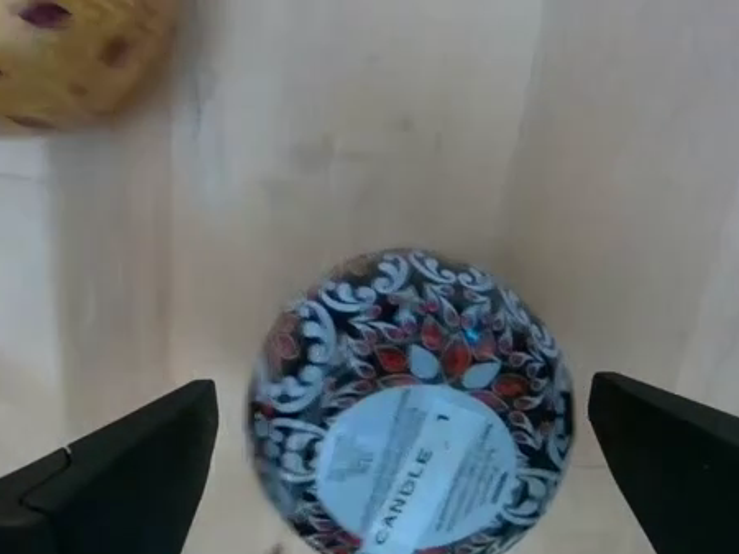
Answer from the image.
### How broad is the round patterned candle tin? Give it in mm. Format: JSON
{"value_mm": 52}

